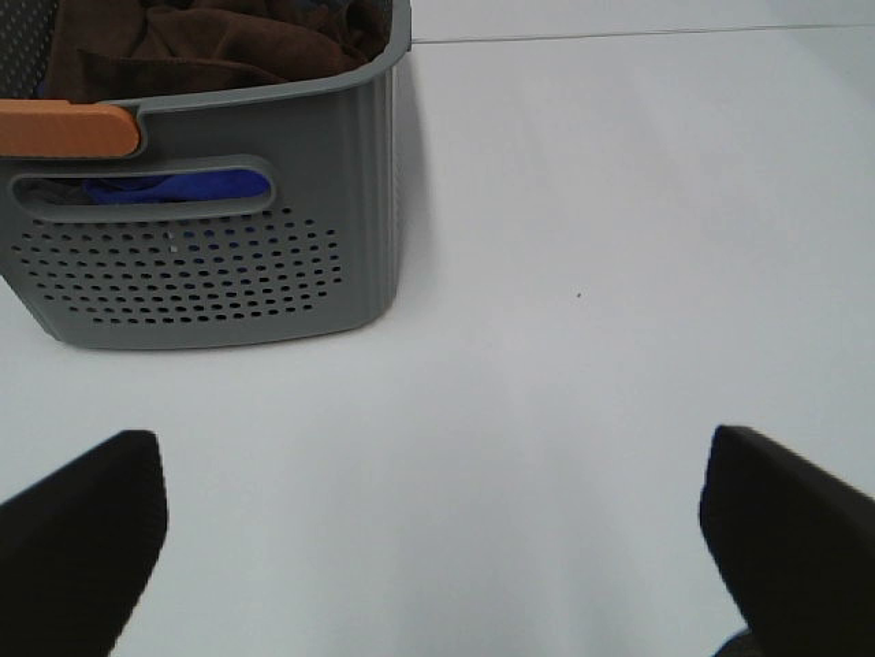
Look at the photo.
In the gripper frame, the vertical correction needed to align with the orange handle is 3.7 centimeters up.
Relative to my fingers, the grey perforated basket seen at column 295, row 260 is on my left.
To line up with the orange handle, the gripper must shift left.
